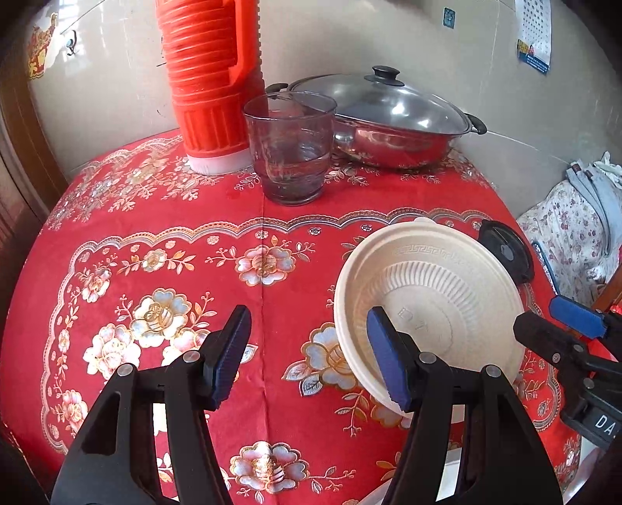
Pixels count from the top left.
Query: Estimate the extra distance from the camera to the point at (248, 192) compared with the point at (448, 270).
Result: The gap is 0.086 m.
Query: Is the point at (281, 163) out past 0.1 m from the camera?
Result: Yes
Query: Give me the range from the camera to the point at (349, 148).
Result: Roughly 0.267 m from the viewpoint.
Query: Estimate how far from the lens the point at (364, 226) is.
Result: It's about 0.229 m away.
Query: Q: distance between the point at (349, 148) and the point at (412, 428)?
Result: roughly 0.281 m
